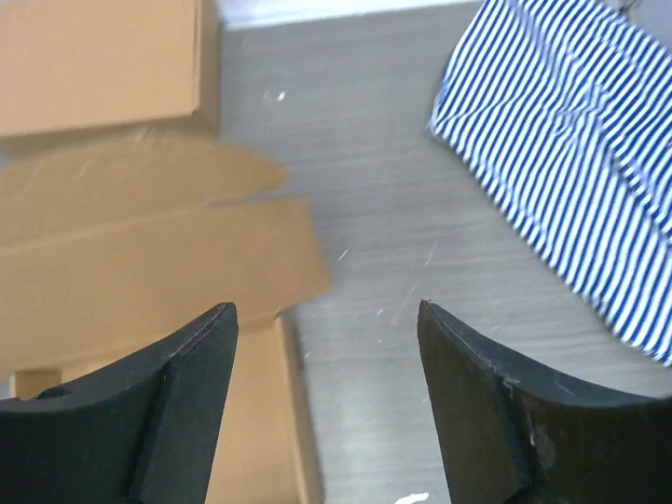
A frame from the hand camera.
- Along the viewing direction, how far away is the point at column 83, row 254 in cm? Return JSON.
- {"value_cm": 24.2}
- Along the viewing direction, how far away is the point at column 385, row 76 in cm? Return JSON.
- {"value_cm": 50.6}
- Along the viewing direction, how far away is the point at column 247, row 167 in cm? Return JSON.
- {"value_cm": 20.6}
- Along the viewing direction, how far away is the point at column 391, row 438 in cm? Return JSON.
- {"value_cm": 40.9}
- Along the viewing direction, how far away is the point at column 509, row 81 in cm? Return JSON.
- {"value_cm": 47.9}
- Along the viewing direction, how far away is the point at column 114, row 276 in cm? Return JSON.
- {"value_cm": 27.3}
